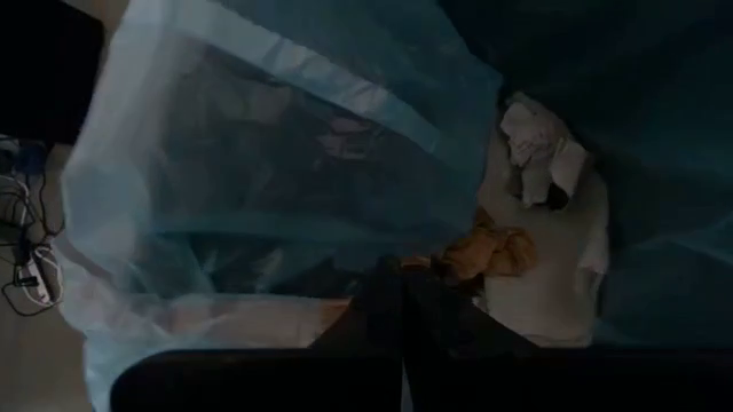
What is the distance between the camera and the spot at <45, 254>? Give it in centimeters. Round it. ~172cm
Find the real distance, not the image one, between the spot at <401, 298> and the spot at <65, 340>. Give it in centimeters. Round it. ~210cm
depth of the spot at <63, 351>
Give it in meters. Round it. ~1.60m
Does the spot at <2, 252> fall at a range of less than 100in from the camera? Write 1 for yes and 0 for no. 1
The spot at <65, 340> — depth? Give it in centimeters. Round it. ~160cm
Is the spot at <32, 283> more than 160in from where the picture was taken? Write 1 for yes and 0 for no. 0
